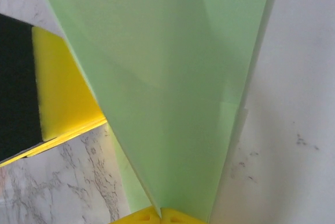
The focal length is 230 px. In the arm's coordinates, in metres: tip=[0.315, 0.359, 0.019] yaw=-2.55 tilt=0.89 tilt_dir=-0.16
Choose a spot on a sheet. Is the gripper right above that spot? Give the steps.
Sheet: pixel (171, 71)
Spot straight below the gripper: (170, 216)
Gap right in the image: about 0.008 m
Gap up in the image: about 0.061 m
Image right, in the arm's axes = (cos(yaw), sin(yaw)) = (cos(-2.55), sin(-2.55)) = (-0.830, -0.558)
Image up, in the arm's axes = (-sin(yaw), cos(yaw)) = (0.558, -0.830)
Move = gap right * image right + gap up * image up = 0.008 * (-0.830, -0.558) + 0.061 * (0.558, -0.830) = (0.027, -0.055) m
Goal = tip + move = (0.315, 0.359) + (0.027, -0.055) = (0.342, 0.304) m
Distance to move = sqrt(0.027^2 + (-0.055)^2) = 0.061 m
Lined up (within 0.02 m)? 0.061 >= 0.02, so no
